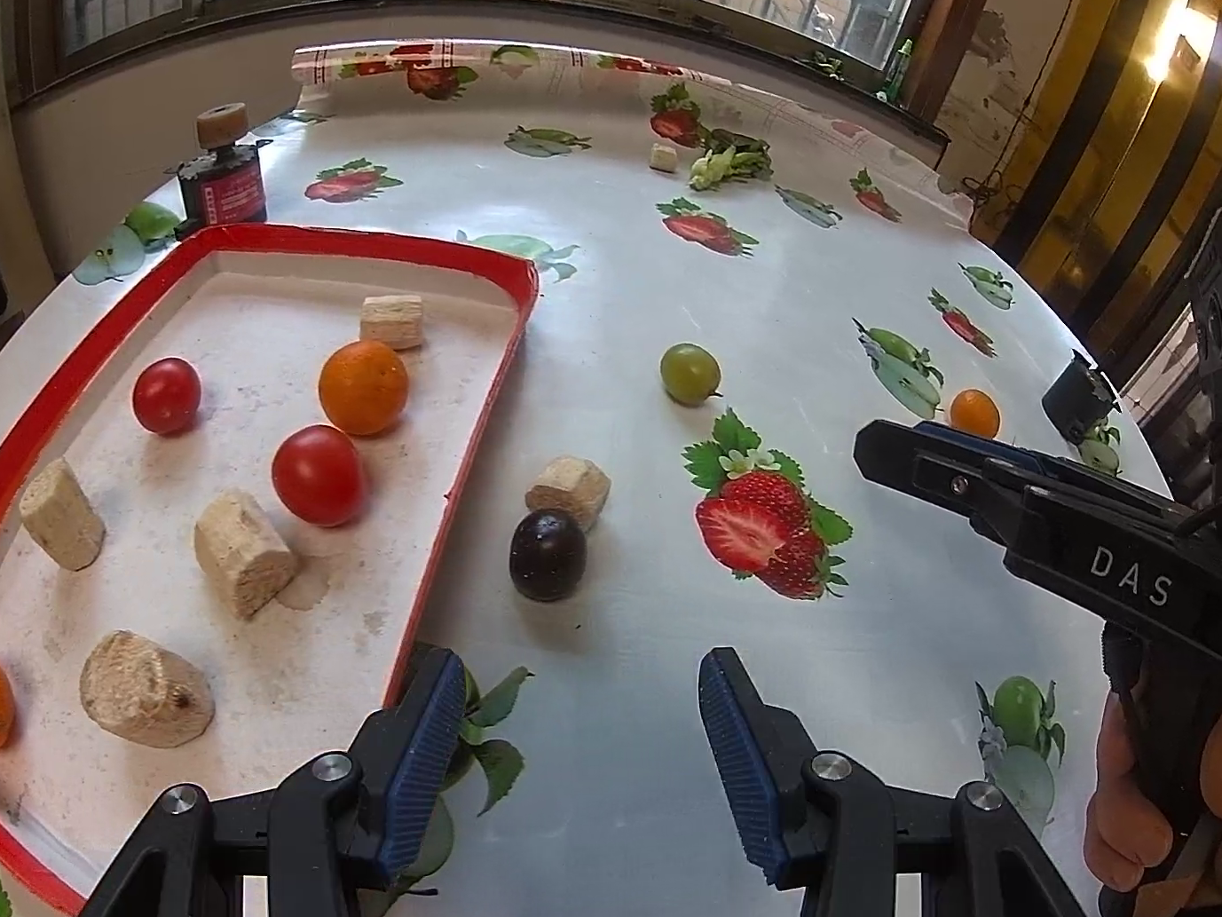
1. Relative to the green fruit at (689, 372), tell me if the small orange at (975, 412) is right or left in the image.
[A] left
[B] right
B
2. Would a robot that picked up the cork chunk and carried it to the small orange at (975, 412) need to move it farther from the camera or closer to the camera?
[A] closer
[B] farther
B
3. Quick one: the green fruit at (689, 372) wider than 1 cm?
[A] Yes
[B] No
A
